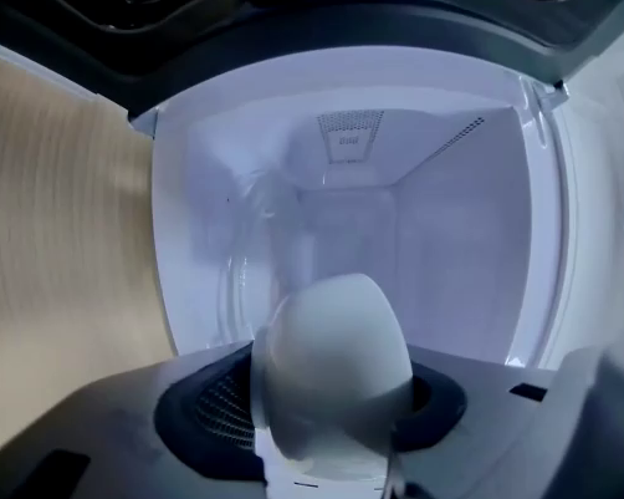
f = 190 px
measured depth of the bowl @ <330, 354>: 7.4 centimeters.
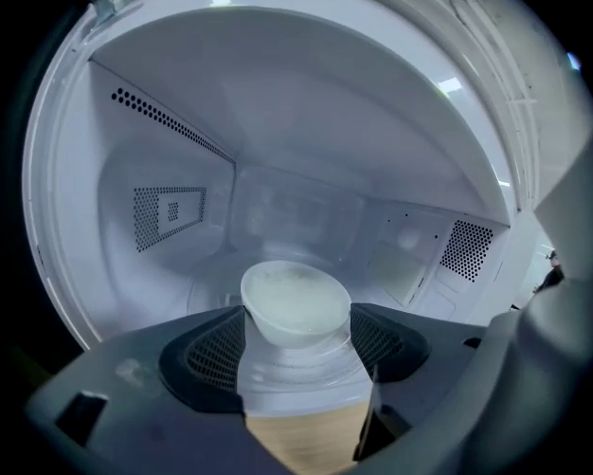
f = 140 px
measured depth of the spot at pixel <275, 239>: 29.5 centimeters.
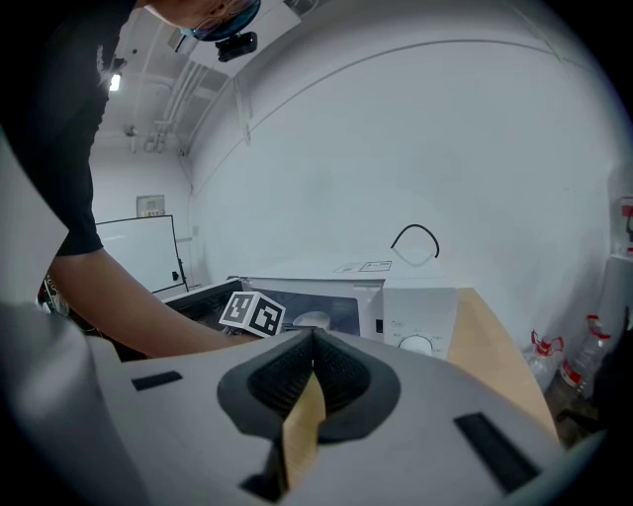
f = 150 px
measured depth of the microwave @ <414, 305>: 13.4 centimeters.
